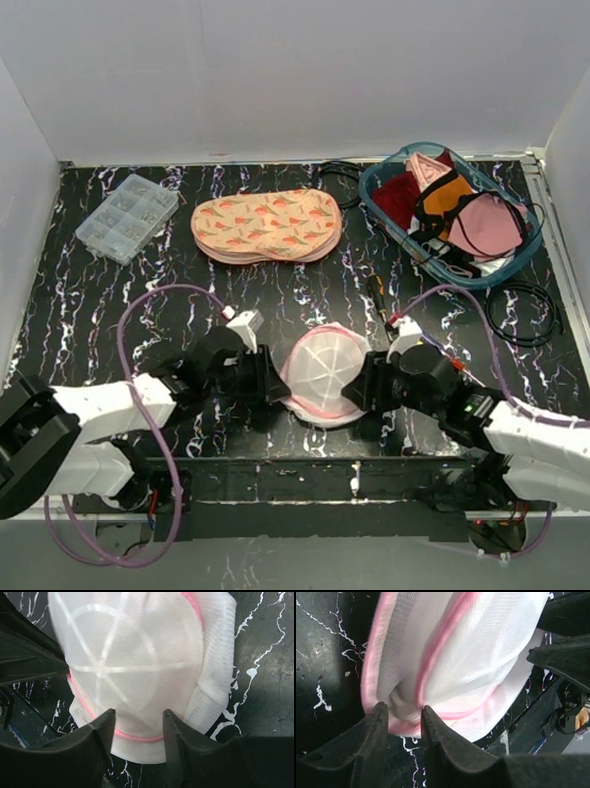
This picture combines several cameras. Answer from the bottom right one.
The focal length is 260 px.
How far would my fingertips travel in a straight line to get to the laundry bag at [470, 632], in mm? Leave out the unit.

56

